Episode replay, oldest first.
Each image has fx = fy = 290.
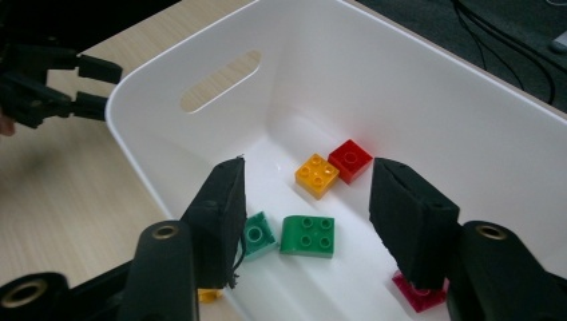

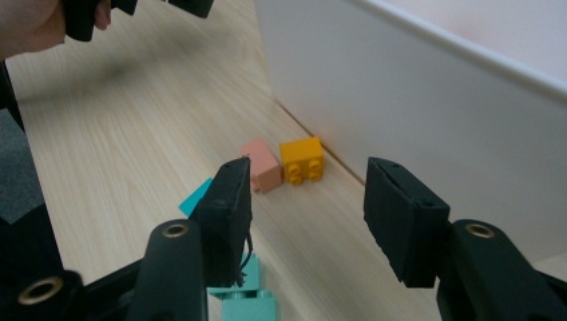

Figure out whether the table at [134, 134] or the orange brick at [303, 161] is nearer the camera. orange brick
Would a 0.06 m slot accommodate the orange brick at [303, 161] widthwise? Yes
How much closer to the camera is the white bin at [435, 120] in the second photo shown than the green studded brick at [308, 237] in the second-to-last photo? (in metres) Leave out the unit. 0.124
